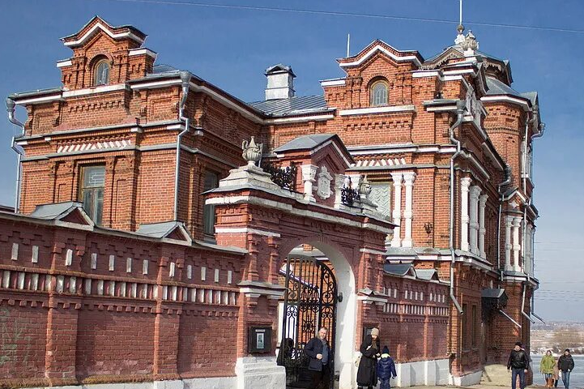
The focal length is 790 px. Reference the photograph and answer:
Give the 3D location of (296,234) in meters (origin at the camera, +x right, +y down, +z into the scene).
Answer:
(0.08, 0.76, 15.04)

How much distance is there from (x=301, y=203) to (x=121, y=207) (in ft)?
30.4

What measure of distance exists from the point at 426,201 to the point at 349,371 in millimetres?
8136

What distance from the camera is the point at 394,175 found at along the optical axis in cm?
2397

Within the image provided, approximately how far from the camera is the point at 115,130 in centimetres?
2295

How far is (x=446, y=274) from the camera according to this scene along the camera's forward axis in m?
23.5

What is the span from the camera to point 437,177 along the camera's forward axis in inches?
930

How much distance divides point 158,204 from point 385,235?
24.0ft

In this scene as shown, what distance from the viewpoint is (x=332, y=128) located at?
2504cm

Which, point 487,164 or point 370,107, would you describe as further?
point 487,164

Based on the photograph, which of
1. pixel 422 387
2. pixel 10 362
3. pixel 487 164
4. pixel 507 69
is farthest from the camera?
pixel 507 69

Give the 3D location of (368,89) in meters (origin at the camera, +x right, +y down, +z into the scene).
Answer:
(2.42, -3.29, 24.84)

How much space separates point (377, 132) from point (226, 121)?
15.2 feet

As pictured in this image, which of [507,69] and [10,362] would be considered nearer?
[10,362]

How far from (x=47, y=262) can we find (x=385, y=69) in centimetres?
1606

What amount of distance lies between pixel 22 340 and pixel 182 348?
2.97 metres

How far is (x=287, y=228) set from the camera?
14.8m

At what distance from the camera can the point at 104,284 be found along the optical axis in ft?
37.6

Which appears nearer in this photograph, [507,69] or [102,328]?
[102,328]

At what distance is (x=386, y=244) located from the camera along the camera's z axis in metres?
24.0

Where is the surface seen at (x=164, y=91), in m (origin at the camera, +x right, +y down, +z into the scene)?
(-3.56, -2.89, 22.59)

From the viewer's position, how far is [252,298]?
546 inches

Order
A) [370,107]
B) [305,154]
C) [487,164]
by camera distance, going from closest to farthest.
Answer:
[305,154] < [370,107] < [487,164]
